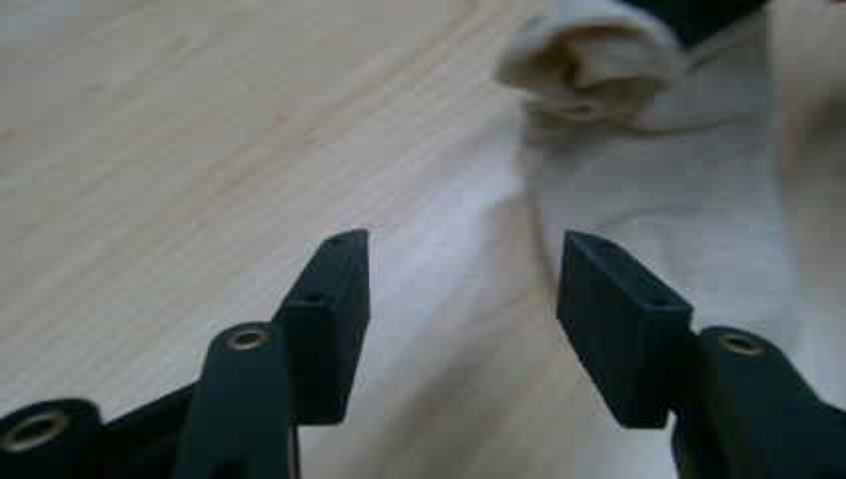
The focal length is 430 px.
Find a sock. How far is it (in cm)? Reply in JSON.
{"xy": [647, 132], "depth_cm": 17.9}
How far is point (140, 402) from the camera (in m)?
0.14
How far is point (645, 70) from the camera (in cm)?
12.2
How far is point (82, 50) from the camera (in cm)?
23.7
